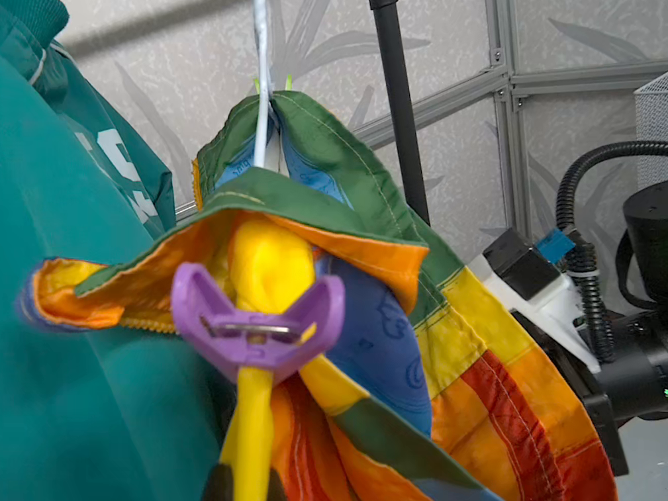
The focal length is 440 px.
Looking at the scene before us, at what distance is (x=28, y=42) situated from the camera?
0.236 meters

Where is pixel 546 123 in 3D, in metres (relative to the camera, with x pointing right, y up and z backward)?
(0.366, 0.214, -0.873)

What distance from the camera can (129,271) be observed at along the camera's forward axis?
104 millimetres

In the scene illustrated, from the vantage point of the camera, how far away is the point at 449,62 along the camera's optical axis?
2.706ft

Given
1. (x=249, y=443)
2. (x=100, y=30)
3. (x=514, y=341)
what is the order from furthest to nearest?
(x=100, y=30) > (x=514, y=341) > (x=249, y=443)

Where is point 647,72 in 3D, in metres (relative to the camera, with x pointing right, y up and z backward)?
(0.419, 0.231, -0.696)

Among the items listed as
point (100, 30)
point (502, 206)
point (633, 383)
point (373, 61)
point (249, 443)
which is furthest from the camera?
point (502, 206)

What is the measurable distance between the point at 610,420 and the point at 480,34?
0.718m

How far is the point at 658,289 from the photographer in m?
0.315

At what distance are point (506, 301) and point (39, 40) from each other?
0.326 meters

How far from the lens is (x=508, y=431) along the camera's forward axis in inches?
9.85

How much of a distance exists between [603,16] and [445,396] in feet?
2.333

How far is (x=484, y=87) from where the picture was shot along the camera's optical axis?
843 mm

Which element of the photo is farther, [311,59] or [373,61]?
[373,61]

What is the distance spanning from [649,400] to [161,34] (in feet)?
1.964

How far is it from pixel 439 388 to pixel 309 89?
547 millimetres

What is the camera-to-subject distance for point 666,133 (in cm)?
67.9

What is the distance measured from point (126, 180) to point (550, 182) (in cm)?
81.0

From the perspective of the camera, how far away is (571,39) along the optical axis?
783mm

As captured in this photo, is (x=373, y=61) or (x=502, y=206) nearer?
(x=373, y=61)

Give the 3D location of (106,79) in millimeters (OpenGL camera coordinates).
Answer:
(-295, 209, -531)

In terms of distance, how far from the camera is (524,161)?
0.938 meters

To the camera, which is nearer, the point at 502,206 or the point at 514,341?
the point at 514,341
